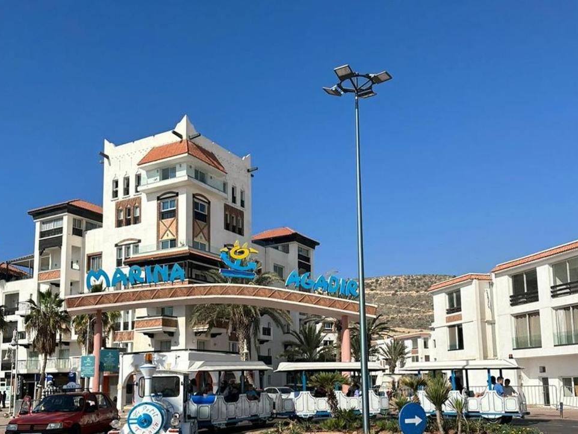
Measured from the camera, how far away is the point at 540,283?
43.2m

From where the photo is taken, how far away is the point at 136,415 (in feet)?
53.4

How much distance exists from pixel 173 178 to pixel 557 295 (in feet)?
100

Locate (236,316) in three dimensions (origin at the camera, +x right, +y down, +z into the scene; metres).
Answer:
(-3.61, 6.83, 47.02)

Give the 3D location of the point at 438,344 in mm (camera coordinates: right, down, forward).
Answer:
(12207, 10391, 55864)

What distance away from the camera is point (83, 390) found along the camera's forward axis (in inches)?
1300

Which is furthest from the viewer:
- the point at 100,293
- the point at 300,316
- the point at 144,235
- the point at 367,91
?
the point at 300,316

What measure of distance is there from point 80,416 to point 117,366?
73.7ft

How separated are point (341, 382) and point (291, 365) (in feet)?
19.5

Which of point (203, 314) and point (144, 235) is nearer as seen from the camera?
point (203, 314)

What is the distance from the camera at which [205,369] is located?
24.9 m

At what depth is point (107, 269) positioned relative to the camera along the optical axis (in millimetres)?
59973

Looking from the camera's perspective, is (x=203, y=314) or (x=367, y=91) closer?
(x=367, y=91)

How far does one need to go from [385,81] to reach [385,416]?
42.1ft

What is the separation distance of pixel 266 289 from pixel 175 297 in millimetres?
5243

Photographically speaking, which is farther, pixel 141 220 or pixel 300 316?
pixel 300 316

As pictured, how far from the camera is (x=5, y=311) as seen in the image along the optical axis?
67.8 metres

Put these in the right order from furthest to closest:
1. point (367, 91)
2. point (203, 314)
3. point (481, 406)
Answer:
point (203, 314) → point (481, 406) → point (367, 91)

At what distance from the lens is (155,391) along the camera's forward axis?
827 inches

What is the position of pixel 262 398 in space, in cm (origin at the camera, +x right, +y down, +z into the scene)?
(-105, 710, 2684)

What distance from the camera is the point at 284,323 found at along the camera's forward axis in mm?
62504

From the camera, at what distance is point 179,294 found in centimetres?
3951

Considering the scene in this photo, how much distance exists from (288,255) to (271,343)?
1084 cm
